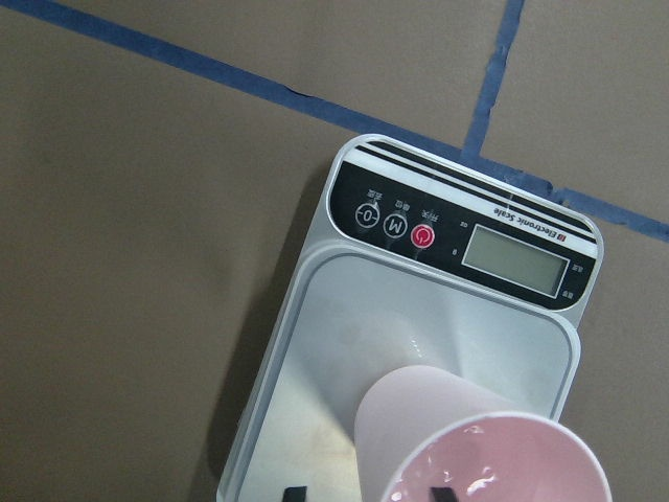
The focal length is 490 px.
Input: depth of the surface at (x=328, y=374)
[metres] A rough figure will do.
Output: 0.22 m.
Input: From this vantage point, how far off is the surface at (x=415, y=230), in metres? A rough figure will do.
Output: 0.24 m.
Input: For this image, determine the depth of the surface at (x=262, y=336). [metres] A rough figure will do.
Output: 0.25 m.
Input: Let me check the distance from the surface at (x=429, y=358) to the surface at (x=415, y=230). [metres] A rough figure will do.
Output: 0.06 m.
Input: Less than 0.43 m between the lens and the surface at (x=321, y=481)? True or false?
Output: True.
Input: Work out how far the surface at (x=429, y=358) is from the camera's viewpoint. [metres] A rough figure will do.
Output: 0.23 m.
Input: Looking at this photo, what's the depth of the surface at (x=328, y=230), in metres? A rough figure will do.
Output: 0.23 m.
